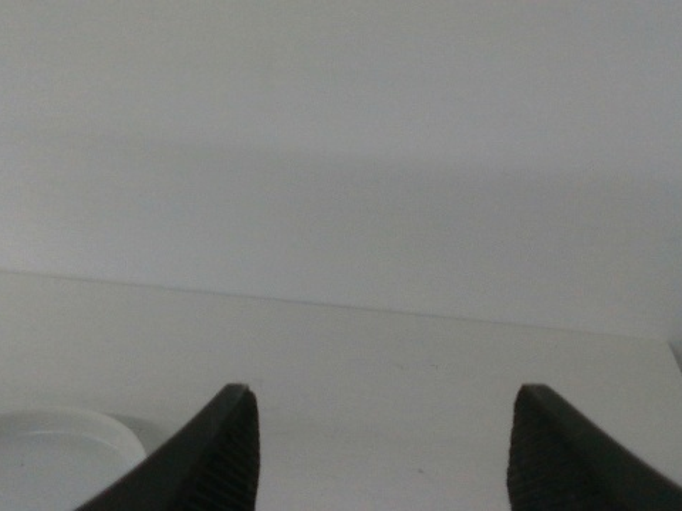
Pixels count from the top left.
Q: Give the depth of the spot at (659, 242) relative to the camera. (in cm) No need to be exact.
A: 60 centimetres
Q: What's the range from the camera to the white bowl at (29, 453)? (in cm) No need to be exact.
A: 48 centimetres
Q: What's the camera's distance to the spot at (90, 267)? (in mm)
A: 734 millimetres
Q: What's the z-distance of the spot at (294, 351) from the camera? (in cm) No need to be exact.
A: 62 centimetres
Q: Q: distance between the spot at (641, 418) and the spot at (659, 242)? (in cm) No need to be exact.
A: 17 centimetres
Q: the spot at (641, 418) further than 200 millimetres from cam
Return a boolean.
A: True
